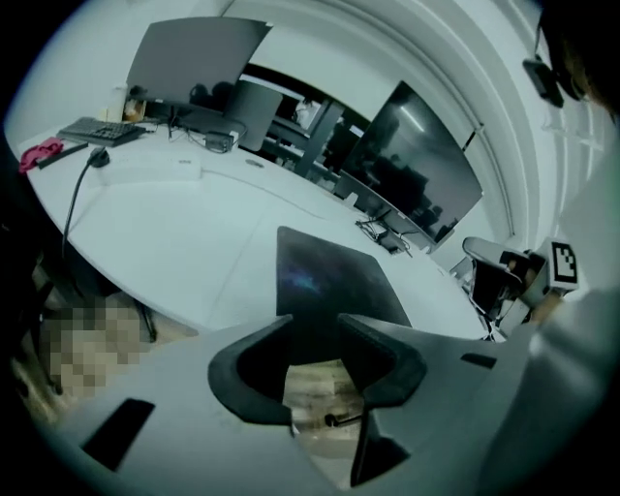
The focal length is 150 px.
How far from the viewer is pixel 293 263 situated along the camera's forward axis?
20.3 cm

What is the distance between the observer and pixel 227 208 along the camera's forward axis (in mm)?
216

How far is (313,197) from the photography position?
455 millimetres

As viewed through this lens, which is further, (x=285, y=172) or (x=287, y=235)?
(x=285, y=172)

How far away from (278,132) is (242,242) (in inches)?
32.82

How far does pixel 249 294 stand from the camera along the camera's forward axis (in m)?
0.141

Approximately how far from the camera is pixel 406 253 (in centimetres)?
57.3

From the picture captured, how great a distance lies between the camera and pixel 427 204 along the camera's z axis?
47.8cm

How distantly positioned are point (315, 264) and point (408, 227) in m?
0.694

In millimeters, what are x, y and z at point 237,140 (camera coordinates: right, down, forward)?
(-276, -399, 447)

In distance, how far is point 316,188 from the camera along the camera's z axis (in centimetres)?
55.3

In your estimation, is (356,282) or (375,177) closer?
(356,282)

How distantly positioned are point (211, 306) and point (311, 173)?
881 millimetres

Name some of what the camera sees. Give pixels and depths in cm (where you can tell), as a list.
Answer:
- keyboard (100,131)
- wooden floor (315,387)
- white desk (174,242): 13.0 cm

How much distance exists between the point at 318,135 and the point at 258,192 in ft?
2.134

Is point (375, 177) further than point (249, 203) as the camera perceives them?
Yes

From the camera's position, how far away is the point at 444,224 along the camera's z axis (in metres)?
0.525

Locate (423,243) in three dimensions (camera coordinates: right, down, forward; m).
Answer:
(0.670, -0.016, 0.745)
